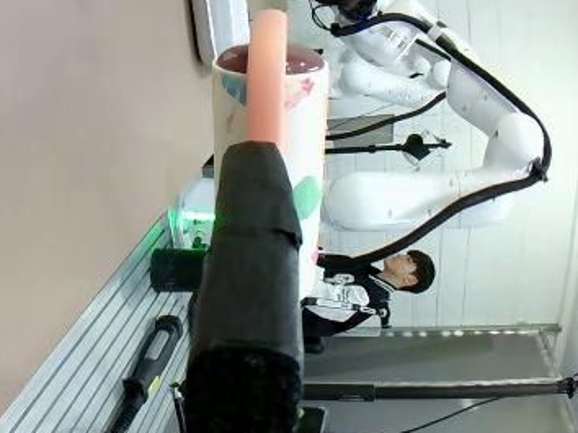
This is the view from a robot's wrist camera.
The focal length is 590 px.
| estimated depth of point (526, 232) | 14.1 feet. |
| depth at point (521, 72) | 12.7 feet. |
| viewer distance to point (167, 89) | 2.3 feet. |
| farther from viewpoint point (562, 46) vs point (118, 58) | Point (562, 46). |
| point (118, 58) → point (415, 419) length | 12.3 feet. |
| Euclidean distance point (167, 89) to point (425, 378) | 13.1 feet. |
